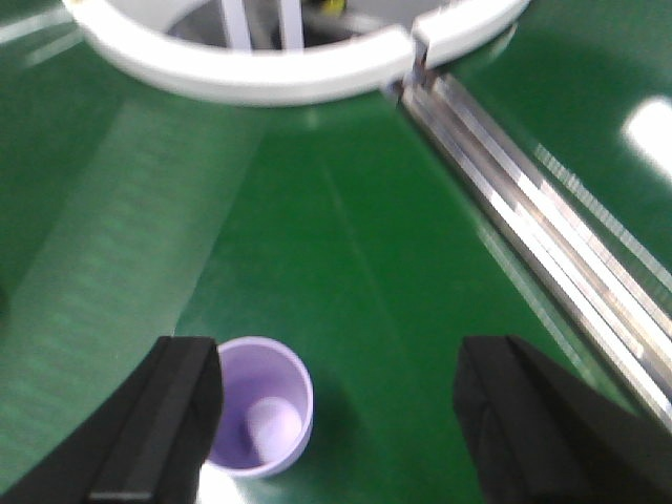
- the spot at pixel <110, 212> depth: 0.50m
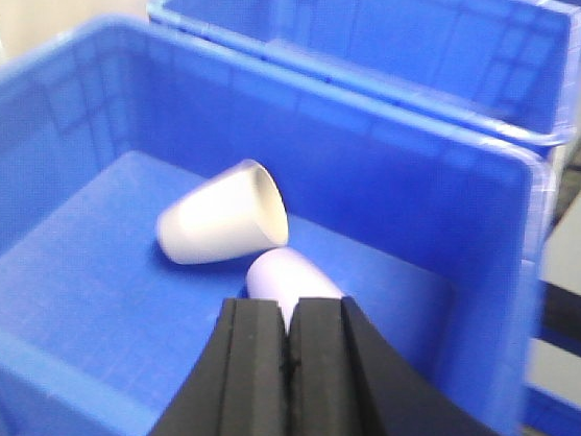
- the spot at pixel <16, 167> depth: 0.44m
